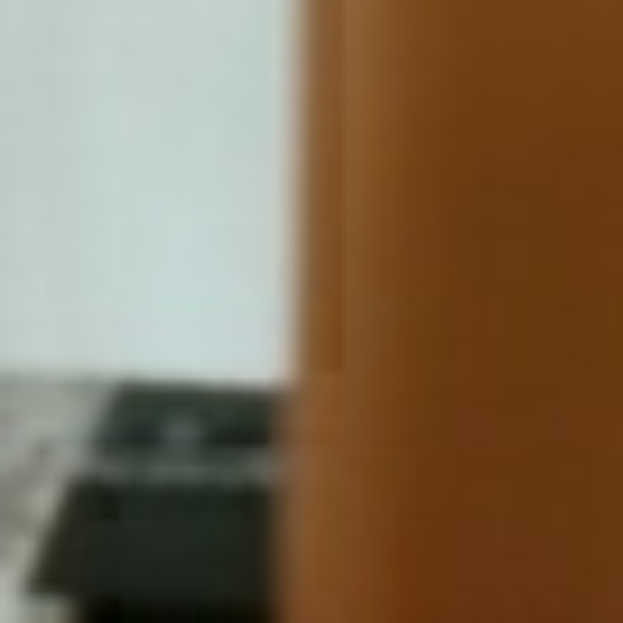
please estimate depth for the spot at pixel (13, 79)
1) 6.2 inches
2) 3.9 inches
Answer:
1
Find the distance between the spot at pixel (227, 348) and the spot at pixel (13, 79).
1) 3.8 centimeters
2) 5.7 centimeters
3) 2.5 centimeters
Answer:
1
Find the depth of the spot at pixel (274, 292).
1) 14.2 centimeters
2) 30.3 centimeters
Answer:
1
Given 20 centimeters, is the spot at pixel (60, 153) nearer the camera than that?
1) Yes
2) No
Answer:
1
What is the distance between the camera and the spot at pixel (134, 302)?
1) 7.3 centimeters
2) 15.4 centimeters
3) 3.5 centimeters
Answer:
2
